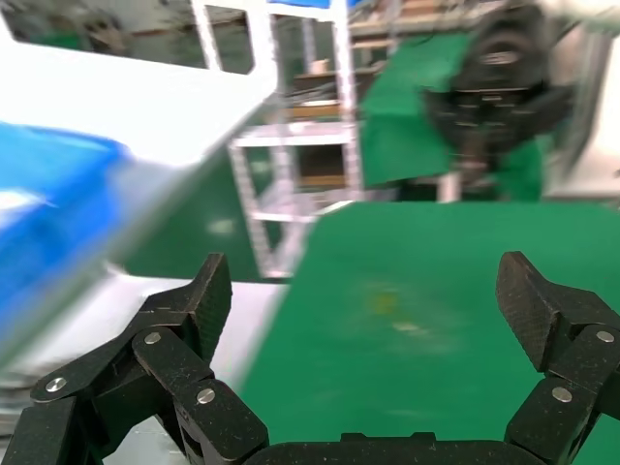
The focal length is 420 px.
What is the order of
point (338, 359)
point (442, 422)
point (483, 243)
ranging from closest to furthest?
point (442, 422)
point (338, 359)
point (483, 243)

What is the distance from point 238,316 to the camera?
87.1cm

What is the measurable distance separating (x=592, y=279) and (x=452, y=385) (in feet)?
0.989

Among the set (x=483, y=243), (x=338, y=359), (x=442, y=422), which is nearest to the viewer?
(x=442, y=422)

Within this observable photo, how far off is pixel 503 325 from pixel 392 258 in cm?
22.8

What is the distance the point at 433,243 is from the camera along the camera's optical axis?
0.768 m

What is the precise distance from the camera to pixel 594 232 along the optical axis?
28.04 inches

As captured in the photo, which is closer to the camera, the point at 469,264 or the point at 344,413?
the point at 344,413

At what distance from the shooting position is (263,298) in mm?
905

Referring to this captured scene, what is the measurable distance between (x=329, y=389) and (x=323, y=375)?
2.5 cm

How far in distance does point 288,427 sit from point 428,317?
26.1 cm

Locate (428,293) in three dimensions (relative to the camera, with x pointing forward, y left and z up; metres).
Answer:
(0.667, -0.191, -0.097)

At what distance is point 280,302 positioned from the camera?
0.711 meters

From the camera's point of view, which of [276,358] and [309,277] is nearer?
[276,358]

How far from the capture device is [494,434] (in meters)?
0.464

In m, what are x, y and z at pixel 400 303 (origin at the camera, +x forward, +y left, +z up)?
(0.659, -0.144, -0.113)

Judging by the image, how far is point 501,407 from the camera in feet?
1.601

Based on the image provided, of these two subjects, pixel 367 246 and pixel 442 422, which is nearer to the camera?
pixel 442 422

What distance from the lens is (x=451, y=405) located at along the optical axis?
50.2 cm

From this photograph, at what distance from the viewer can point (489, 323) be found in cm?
59.7

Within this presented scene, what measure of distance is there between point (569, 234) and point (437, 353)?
359mm

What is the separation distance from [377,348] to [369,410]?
100 mm

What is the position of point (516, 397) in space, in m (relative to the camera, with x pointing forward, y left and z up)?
(0.496, -0.252, -0.202)
